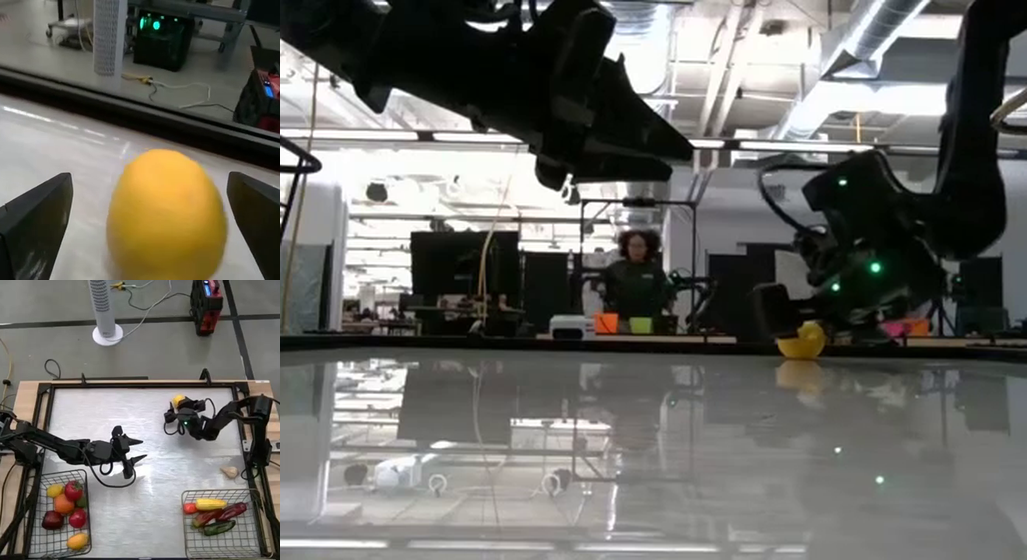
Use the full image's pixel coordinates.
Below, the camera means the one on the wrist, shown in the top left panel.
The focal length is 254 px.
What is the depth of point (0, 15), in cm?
346.9
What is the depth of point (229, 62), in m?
2.780
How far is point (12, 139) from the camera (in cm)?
18.8
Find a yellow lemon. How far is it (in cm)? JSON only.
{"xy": [164, 214], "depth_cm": 9.7}
